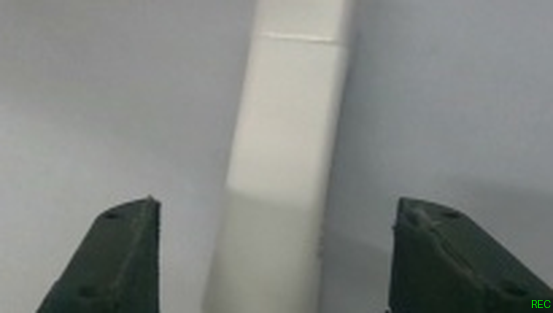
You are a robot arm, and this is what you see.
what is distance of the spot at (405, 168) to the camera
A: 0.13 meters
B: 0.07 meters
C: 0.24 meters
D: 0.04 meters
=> A
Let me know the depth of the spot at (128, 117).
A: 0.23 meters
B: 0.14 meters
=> B
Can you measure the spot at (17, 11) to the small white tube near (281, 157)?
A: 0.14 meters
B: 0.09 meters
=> B
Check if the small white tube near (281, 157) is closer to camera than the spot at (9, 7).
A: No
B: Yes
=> B
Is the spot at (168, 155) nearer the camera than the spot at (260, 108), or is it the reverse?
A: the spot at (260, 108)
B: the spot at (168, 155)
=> A
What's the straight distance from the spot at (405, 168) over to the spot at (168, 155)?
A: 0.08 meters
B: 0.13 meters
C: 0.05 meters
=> C
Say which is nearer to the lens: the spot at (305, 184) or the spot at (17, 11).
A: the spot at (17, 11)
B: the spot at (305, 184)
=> B
